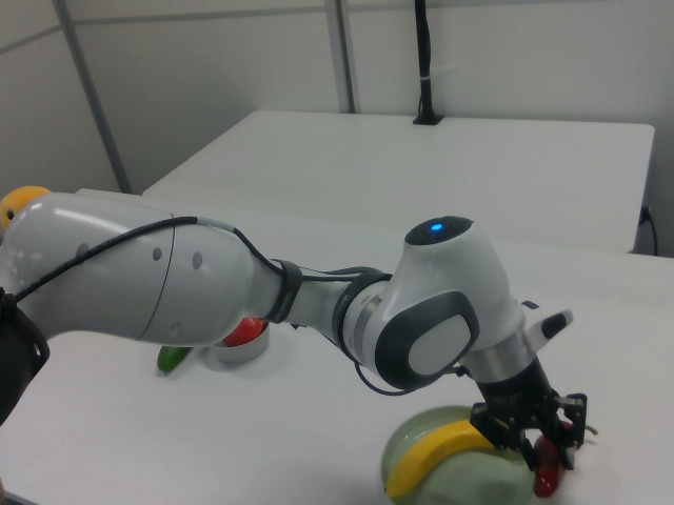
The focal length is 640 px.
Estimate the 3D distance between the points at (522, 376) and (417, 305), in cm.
16.6
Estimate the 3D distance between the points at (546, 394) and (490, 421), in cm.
9.3
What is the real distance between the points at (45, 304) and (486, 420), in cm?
52.2
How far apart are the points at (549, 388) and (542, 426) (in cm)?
4.9
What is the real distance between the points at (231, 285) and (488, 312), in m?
0.270
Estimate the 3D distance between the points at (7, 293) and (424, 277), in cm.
35.6
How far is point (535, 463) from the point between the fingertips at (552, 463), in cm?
2.0
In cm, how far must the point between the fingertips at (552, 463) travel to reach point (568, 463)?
2.9
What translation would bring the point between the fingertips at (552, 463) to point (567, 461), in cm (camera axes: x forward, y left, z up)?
-2.7, -0.8, 1.1
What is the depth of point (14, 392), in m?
0.440
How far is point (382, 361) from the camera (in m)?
0.604
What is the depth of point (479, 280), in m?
0.624
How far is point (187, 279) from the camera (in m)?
0.488
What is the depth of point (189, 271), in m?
0.489
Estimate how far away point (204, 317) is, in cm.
50.2
